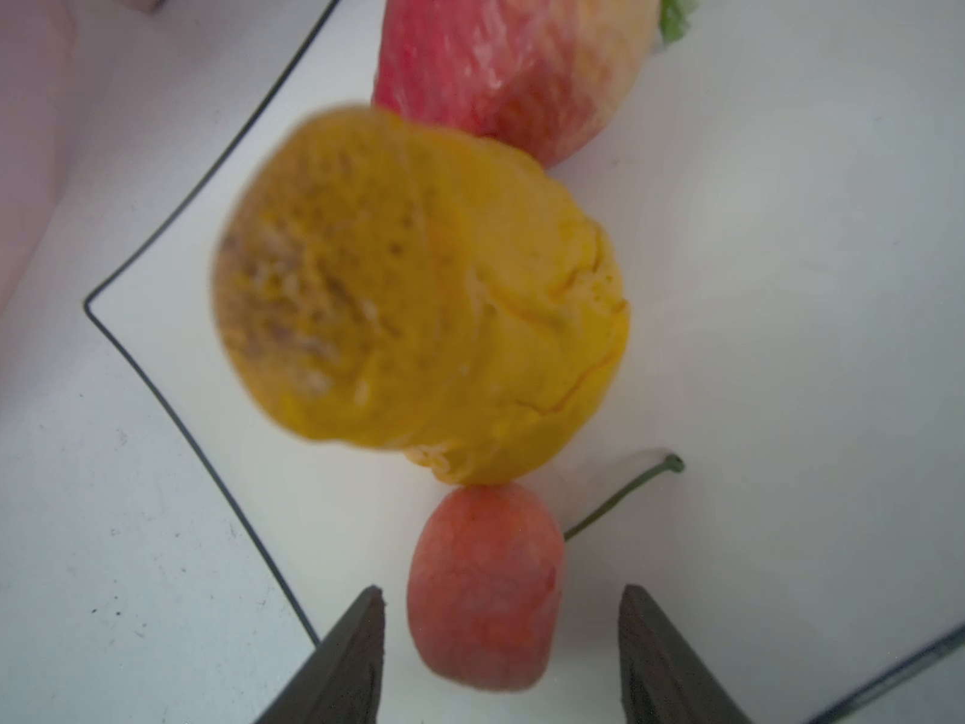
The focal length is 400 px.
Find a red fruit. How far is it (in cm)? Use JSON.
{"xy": [518, 71], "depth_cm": 6.7}
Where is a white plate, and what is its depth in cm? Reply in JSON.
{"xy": [803, 179], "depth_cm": 9.0}
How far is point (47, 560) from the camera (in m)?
0.184
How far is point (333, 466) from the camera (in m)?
0.130
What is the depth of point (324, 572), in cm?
13.2
